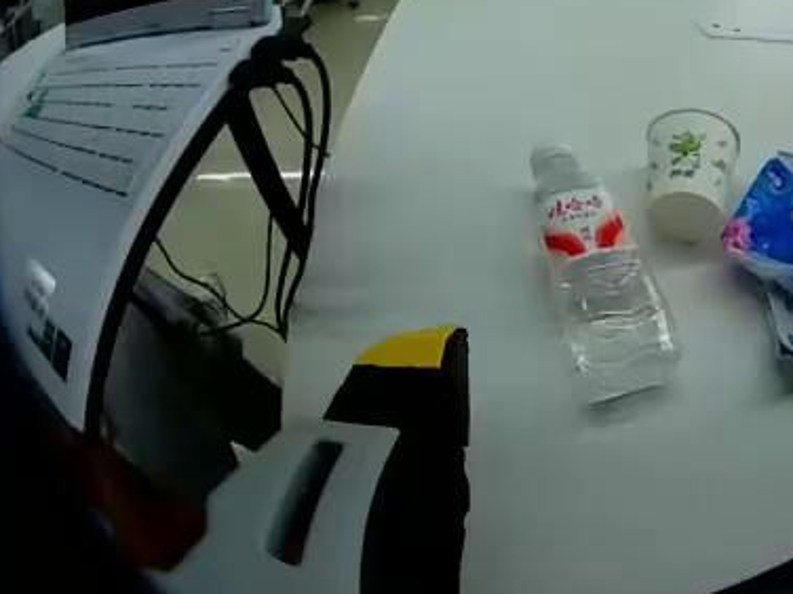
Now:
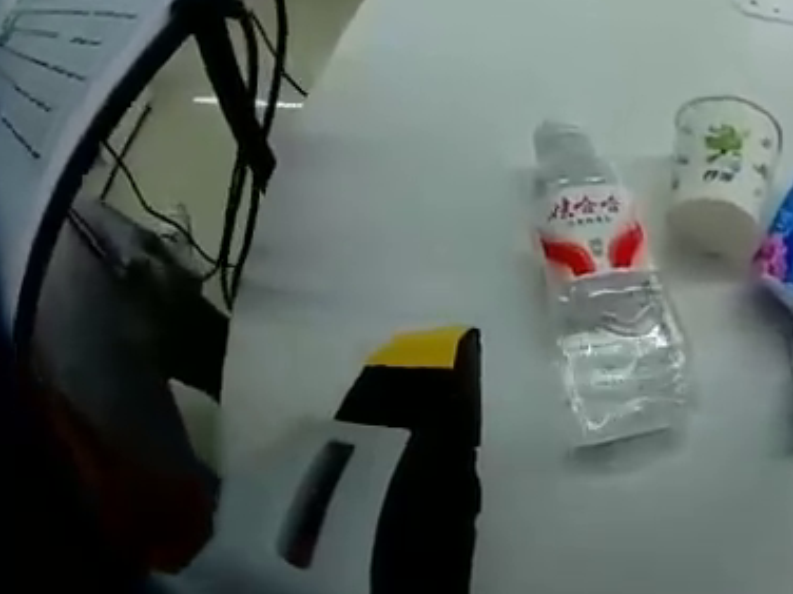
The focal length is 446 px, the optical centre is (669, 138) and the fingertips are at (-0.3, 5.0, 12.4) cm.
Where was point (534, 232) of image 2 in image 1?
[537, 233]
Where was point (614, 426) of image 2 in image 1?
[615, 385]
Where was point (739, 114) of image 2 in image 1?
[696, 122]
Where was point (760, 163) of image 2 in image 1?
[717, 159]
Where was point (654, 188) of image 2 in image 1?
[635, 192]
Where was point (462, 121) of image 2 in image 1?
[466, 156]
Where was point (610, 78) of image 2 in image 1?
[590, 108]
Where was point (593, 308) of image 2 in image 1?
[589, 291]
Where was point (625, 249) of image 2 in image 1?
[608, 233]
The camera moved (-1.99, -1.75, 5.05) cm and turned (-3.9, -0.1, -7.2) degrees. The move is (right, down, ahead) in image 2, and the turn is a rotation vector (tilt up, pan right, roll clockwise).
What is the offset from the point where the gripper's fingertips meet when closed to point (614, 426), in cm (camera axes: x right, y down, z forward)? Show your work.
Match in image 1: (615, 385)
Lens distortion: too large to triangulate
Depth: about 16.6 cm
Right of the camera: about -2.4 cm
Down from the camera: about 12.7 cm
From the fingertips = (right, down, depth) - fingertips = (-2.4, 12.7, 16.6) - (-0.3, 5.0, 12.4) = (-2.1, 7.7, 4.2) cm
Would the fingertips close on that exact spot? no
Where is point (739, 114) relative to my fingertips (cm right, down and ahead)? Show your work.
Match in image 1: (696, 122)
Lens distortion: small
Without the rotation = (696, 122) rotated by (3.9, 0.1, 7.2) degrees = (701, 95)
Disparity in x = 701 - 739 = -38 px
Pixels from centre = 701 - 669 = 32 px
Depth = (focal length * move right - pixels from centre * move ahead) / disparity = (446 * (-1.99) - 32 * 5.05) / (-38) = (-887.54 - 161.6) / (-38) = -1049.14 / (-38) = 27.6 cm
Right of the camera = (x - centre x) * depth / focal length = (739 - 669) * 27.6 / 446 = 4.3 cm
Down from the camera = (y - centre y) * depth / focal length = (114 - 138) * 27.6 / 446 = -1.5 cm
From the fingertips = (right, down, depth) - fingertips = (4.3, -1.5, 27.6) - (-0.3, 5.0, 12.4) = (4.6, -6.5, 15.2) cm
Would the fingertips close on that exact spot? no
